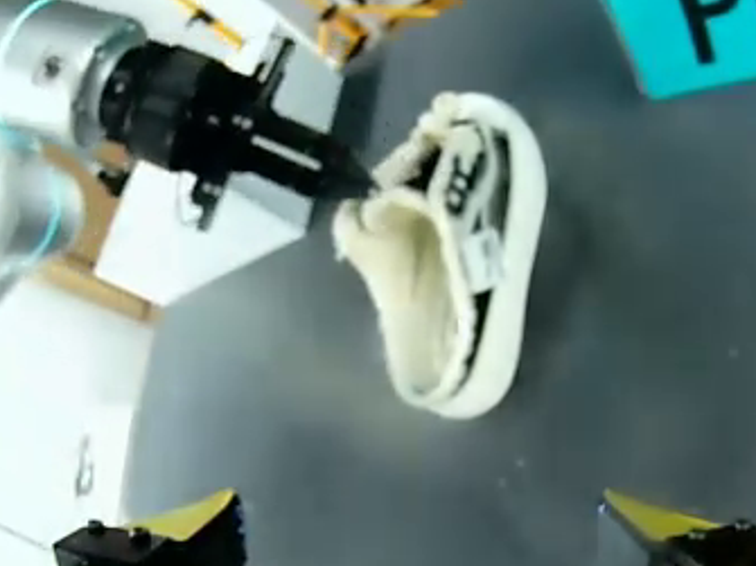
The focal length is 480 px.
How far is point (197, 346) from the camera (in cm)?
60.5
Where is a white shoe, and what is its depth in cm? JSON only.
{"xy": [459, 161], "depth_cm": 29.8}
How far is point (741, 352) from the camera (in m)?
0.23
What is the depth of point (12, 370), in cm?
105.7
